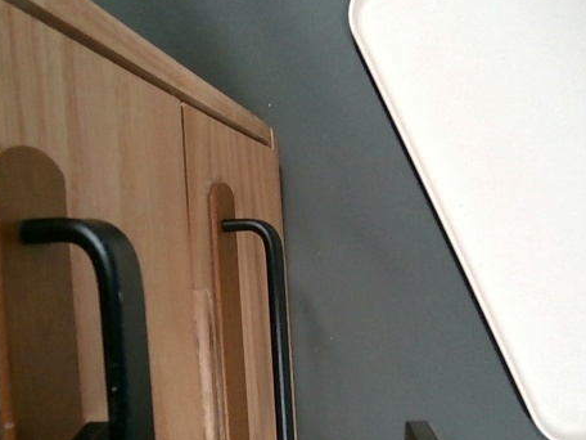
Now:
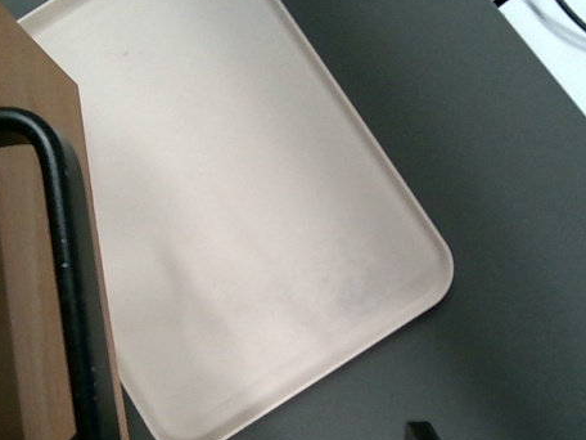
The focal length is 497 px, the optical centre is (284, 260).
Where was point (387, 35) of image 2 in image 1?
out of view
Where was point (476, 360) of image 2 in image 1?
out of view
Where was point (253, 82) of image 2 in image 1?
out of view
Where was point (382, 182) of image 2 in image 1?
out of view
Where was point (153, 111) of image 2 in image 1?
[581, 55]
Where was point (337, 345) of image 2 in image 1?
out of view
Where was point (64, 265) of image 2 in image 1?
moved
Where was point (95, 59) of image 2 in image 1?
out of view
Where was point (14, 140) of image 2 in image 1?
moved
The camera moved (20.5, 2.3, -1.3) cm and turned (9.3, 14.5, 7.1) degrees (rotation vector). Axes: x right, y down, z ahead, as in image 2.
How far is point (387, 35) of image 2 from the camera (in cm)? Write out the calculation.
Same point in image 1: out of view, so can't triangulate
Depth by eye ≈ 40.9 cm
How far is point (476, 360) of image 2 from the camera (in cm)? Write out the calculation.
Same point in image 1: out of view, so can't triangulate
Depth by eye ≈ 38.5 cm
